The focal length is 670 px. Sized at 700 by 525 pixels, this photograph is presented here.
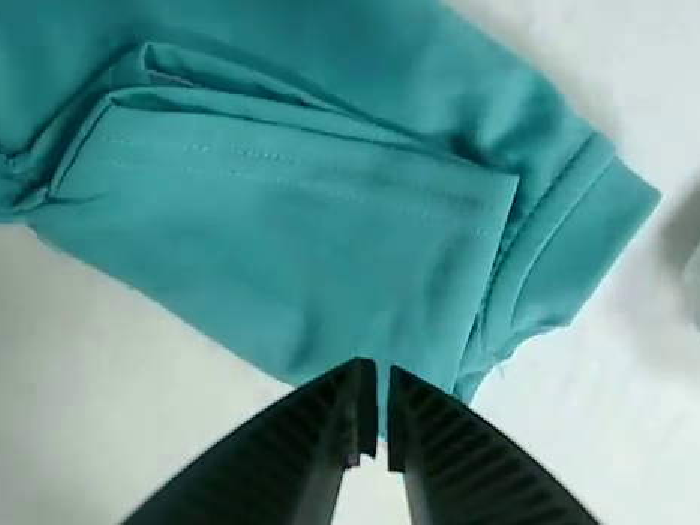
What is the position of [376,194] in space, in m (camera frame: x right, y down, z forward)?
(0.007, -0.019, 0.186)

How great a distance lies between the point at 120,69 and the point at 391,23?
74 mm

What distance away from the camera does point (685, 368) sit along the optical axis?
21.4cm

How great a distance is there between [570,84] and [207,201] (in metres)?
0.108

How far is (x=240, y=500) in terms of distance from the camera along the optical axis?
0.305ft

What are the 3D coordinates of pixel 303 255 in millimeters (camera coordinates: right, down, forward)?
(-13, -2, 197)

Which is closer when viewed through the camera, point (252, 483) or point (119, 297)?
point (252, 483)

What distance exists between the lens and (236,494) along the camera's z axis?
0.310ft

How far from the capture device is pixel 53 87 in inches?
7.74

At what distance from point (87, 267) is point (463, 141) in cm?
12.0

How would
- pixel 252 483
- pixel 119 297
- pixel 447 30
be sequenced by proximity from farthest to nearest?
pixel 119 297, pixel 447 30, pixel 252 483

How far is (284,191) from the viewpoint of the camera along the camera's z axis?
0.192 m

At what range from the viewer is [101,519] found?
24.5 centimetres

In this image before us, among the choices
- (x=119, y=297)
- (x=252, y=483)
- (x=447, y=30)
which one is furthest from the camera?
(x=119, y=297)

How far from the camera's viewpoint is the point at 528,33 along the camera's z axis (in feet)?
0.611

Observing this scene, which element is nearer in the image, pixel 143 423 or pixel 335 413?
pixel 335 413

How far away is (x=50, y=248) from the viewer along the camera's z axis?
0.700 ft

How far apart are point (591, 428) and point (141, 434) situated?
0.499 ft

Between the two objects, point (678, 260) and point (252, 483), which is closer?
point (252, 483)

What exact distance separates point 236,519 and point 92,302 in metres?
0.146

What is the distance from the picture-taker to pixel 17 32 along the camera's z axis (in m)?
0.193

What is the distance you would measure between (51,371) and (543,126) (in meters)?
0.170

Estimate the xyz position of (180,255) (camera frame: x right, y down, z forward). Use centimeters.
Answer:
(-4.9, -0.2, 20.2)
